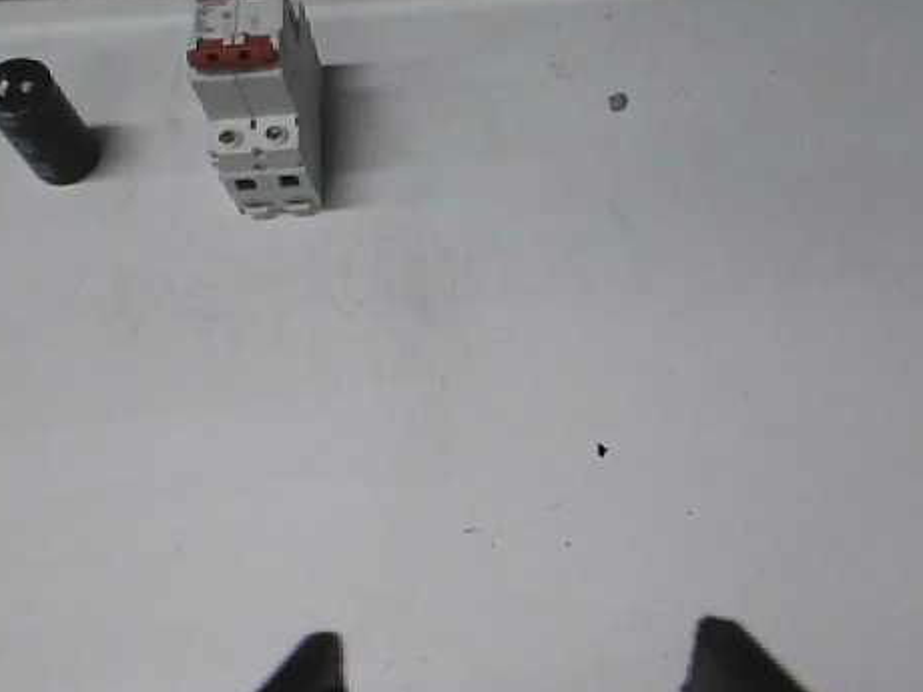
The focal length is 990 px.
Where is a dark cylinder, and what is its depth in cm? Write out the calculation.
Position in the image: (23, 99)
Edges: (13, 143), (67, 98)
Span in pixels = √((67 - 13)² + (143 - 98)²) = 70 px
Real span ≈ 2.8 cm
Distance = focal length × real span / span in pixels = 990 × 2.8 / 70 = 39.6 cm
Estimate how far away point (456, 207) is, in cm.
42.4
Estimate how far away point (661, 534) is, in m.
0.363
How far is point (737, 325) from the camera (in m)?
0.397
